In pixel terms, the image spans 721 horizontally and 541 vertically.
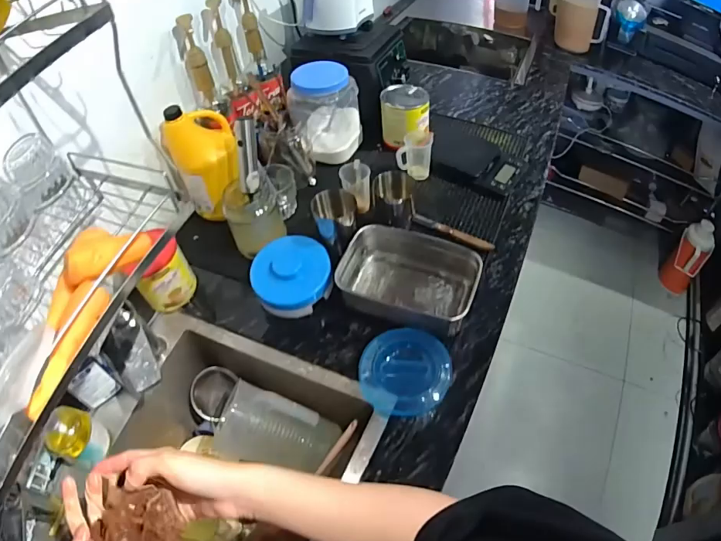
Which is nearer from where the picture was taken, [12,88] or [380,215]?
[12,88]

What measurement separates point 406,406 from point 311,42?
81.4 cm

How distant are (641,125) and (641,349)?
92.8 cm

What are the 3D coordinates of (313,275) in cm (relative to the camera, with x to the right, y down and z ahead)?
(-7.4, 0.7, 75.3)

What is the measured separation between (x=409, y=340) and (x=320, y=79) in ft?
1.79

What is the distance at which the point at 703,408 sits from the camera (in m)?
1.39

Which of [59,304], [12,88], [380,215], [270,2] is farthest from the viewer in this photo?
[270,2]

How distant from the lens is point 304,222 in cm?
93.4

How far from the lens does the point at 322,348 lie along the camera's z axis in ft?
2.41

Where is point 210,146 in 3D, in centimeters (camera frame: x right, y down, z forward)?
(-26.2, -22.9, 79.8)

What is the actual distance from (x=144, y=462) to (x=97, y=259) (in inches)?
9.35

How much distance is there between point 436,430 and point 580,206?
176.3cm

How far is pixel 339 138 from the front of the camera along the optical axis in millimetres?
981

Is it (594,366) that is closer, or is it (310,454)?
(310,454)

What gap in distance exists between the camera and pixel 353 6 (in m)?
0.92

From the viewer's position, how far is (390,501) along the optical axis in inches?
13.91

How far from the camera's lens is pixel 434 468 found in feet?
1.98

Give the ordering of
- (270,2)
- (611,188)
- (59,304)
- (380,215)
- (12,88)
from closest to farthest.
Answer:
(12,88) < (59,304) < (380,215) < (270,2) < (611,188)

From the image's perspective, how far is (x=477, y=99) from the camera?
46.06 inches

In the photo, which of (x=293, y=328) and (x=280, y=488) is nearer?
(x=280, y=488)

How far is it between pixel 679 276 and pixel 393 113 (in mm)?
1675

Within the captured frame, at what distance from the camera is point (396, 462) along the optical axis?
61.2 cm

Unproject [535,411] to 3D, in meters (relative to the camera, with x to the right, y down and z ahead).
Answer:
(0.632, 0.483, 1.556)
